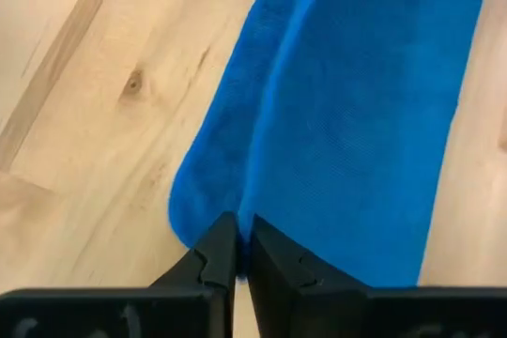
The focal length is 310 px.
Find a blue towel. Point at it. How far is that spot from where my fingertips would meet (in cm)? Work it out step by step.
Where the fingertips would meet: at (240, 224), depth ≈ 11.0 cm
Blue towel: at (314, 155), depth ≈ 16.1 cm
Ahead = object depth - fingertip depth = 16.1 - 11.0 = 5.1 cm
Right of the fingertips ≈ 4.4 cm
Down from the fingertips ≈ -2.8 cm
Straight-line distance = √(ahead² + right² + down²) = √(5.1² + 4.4² + (-2.8)²) = 7.3 cm
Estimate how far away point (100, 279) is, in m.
0.142
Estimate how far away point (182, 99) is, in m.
0.162
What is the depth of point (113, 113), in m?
0.156
